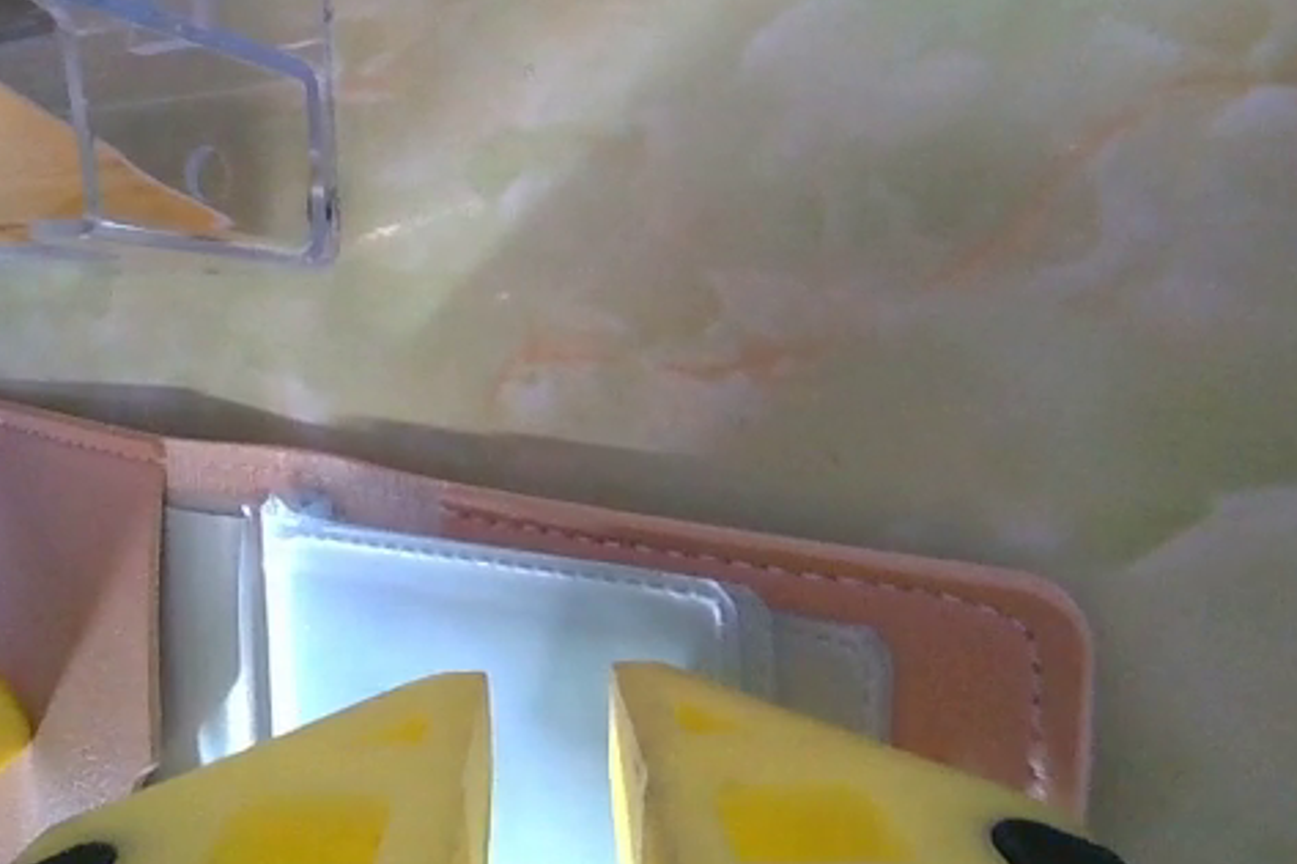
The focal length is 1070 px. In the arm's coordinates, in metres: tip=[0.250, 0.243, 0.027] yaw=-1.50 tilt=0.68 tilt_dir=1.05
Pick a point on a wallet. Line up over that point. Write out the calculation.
Wallet: at (330, 577)
Where the gripper would land: (618, 666)
Offset right in the image ≈ -0.039 m
Offset up in the image ≈ 0.003 m
Image right, in the arm's axes = (cos(yaw), sin(yaw)) = (cos(-1.50), sin(-1.50)) = (0.071, -0.997)
Image up, in the arm's axes = (-sin(yaw), cos(yaw)) = (0.997, 0.071)
Move = offset right × image right + offset up × image up = -0.039 × (0.071, -0.997) + 0.003 × (0.997, 0.071) = (0.000, 0.039) m
Goal = tip + move = (0.250, 0.243) + (0.000, 0.039) = (0.250, 0.282) m
Distance to move = √(0.000² + 0.039²) = 0.039 m
Lined up before moving (within 0.02 m)? 0.039 ≥ 0.02, so no
